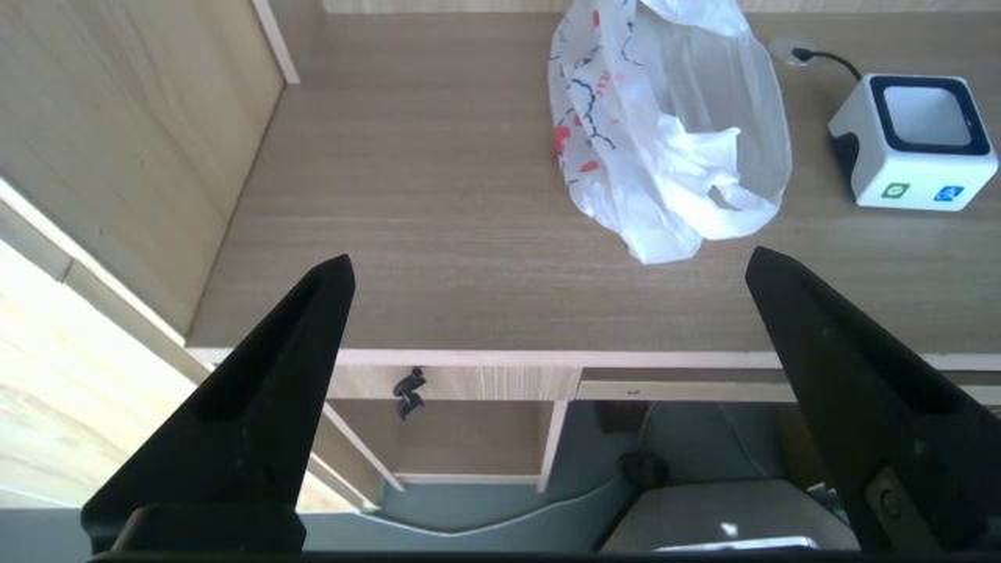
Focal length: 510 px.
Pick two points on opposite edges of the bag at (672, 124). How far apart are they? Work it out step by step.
Physical size ~ 20.9 cm
Endpoints: (555, 139), (783, 111)
Size in pixels = sqrt((783 - 555)**2 + (139 - 111)**2) = 230 px
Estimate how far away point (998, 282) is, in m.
0.429
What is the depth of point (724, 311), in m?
0.408
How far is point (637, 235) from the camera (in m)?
0.410
